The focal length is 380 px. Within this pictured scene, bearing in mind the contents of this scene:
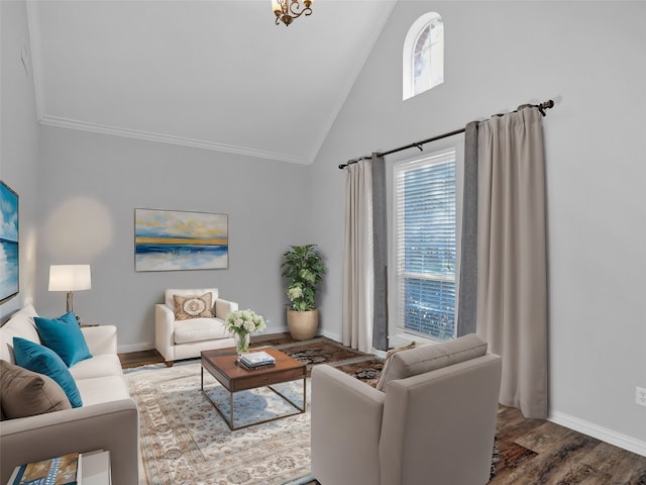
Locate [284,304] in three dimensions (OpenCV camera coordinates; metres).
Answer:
(-0.61, 0.98, 6.00)

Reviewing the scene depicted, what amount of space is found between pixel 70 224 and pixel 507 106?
15.8 ft

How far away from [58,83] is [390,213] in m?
3.92

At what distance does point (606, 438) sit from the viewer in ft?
8.71

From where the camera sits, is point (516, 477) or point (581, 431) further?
point (581, 431)

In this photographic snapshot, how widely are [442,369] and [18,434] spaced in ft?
5.82

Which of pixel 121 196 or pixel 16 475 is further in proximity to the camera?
pixel 121 196

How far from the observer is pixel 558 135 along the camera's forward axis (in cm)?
294

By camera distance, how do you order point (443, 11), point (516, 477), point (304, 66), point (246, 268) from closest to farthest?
point (516, 477), point (443, 11), point (304, 66), point (246, 268)

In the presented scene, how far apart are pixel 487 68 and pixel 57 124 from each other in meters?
4.70

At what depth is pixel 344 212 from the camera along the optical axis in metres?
5.25

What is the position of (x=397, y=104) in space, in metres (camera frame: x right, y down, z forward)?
(0.87, -1.62, 4.46)

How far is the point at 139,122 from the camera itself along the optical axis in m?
4.76

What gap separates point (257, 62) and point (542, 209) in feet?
11.4

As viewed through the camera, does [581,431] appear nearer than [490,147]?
Yes

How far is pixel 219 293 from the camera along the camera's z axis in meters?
5.46

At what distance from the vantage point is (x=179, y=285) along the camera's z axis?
5.14 m

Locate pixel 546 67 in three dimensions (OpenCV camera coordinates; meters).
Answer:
(1.77, -1.39, 3.02)

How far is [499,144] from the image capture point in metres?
3.26

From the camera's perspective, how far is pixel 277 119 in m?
5.39

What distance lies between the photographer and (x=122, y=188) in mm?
4793

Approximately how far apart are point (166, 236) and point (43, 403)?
3.61m

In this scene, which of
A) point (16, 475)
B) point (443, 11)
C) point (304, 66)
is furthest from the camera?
point (304, 66)
